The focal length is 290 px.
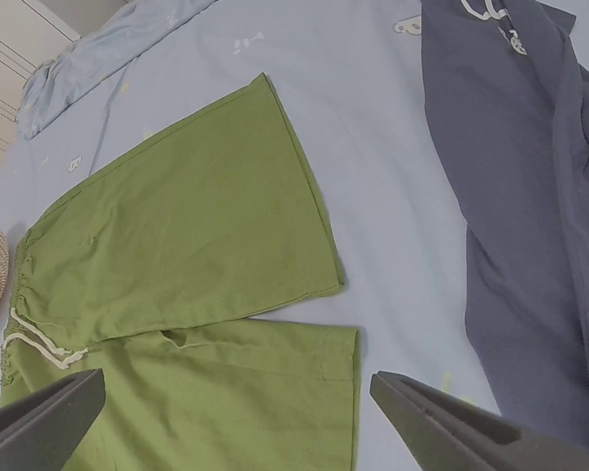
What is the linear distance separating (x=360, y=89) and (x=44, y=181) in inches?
26.01

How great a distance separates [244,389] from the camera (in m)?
0.196

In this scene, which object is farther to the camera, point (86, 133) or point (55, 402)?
point (86, 133)

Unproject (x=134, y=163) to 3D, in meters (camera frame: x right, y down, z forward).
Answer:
(-0.212, -0.099, 0.349)

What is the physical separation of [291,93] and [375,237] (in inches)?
7.18

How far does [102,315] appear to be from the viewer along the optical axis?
241 millimetres

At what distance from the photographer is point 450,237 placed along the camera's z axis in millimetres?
192

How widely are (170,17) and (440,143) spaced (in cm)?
59.5

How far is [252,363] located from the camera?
201mm

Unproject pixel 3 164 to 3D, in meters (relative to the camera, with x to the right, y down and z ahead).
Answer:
(-1.174, -0.300, 0.808)

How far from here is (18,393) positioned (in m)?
0.255

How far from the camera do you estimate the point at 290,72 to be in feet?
1.008

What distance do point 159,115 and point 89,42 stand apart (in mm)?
566

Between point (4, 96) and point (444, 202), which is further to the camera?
point (4, 96)

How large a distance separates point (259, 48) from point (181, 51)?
0.638ft

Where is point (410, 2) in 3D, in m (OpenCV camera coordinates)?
(0.147, -0.265, 0.283)

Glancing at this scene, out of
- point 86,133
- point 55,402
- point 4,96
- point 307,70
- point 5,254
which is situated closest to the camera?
point 55,402

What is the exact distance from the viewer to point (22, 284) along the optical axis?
1.116ft

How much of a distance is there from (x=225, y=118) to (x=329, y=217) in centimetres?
18.1

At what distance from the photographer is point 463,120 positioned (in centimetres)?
20.8

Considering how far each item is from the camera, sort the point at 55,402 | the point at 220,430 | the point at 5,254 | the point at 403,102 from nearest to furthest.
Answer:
the point at 55,402 → the point at 220,430 → the point at 403,102 → the point at 5,254

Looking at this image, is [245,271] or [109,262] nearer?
[245,271]

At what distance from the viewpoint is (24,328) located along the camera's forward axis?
0.980ft
